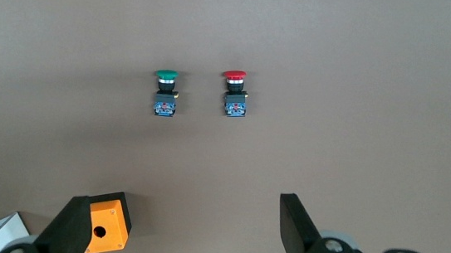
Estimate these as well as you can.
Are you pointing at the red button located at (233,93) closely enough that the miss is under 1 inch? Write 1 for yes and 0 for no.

0

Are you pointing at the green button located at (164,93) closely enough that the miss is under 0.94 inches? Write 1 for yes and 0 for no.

0

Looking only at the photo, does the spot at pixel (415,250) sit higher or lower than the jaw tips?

lower

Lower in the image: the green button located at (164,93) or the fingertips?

the fingertips

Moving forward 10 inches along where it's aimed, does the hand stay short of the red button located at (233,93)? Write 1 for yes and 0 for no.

1

